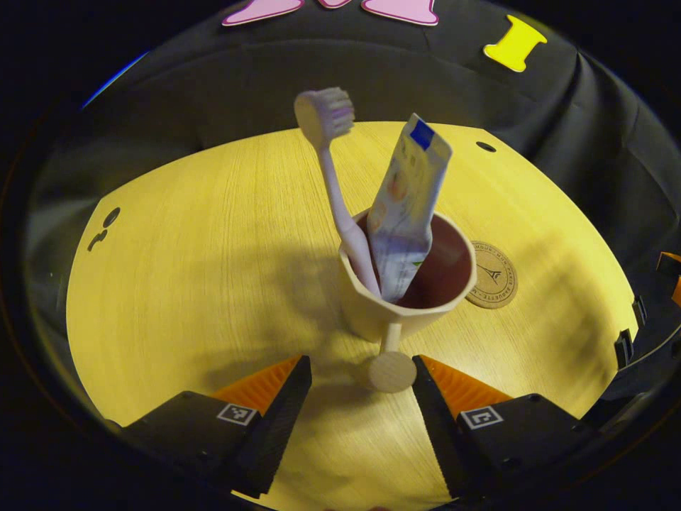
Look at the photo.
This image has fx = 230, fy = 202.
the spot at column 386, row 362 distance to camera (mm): 85
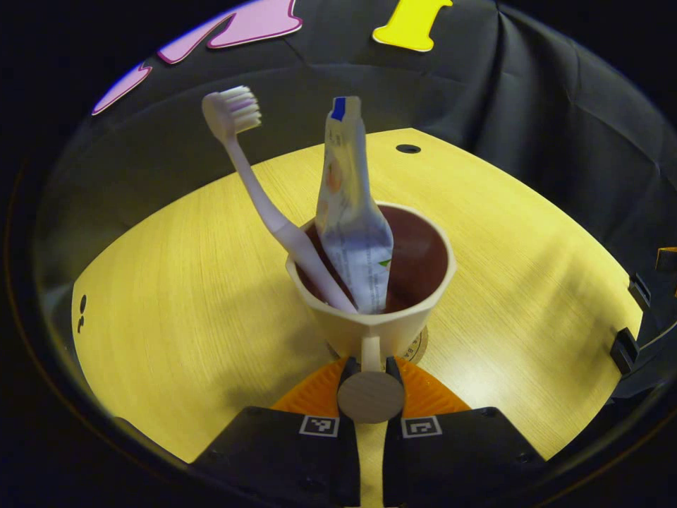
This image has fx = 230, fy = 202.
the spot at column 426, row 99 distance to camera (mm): 399
